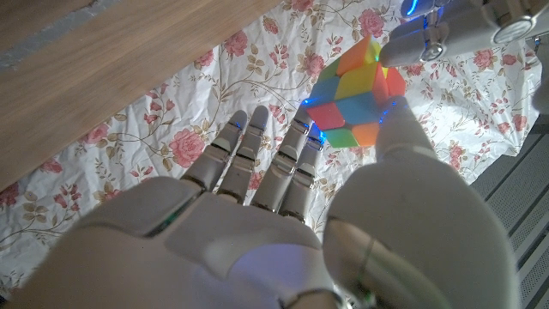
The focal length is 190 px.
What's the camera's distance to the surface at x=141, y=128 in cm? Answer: It's 44.9 centimetres away.
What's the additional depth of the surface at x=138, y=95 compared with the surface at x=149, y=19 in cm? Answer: The surface at x=138, y=95 is farther by 16.2 centimetres.
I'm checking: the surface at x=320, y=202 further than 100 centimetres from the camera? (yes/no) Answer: No.
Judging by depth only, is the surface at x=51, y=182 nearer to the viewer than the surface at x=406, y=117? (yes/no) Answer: No.
